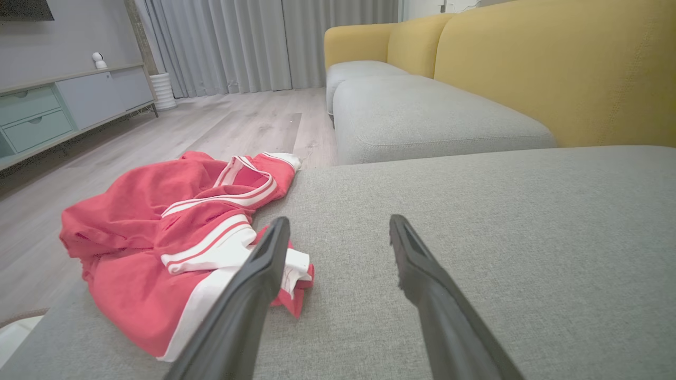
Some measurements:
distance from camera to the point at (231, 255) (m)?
About 0.203 meters
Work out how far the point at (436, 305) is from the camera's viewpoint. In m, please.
About 0.068 meters
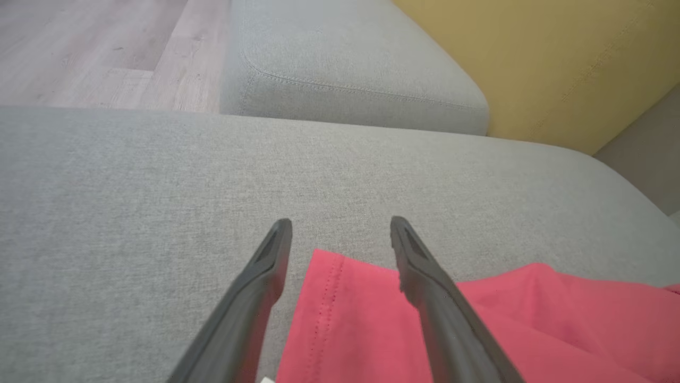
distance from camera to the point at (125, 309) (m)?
About 0.124 meters
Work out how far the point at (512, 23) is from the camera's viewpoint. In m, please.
About 0.576 meters
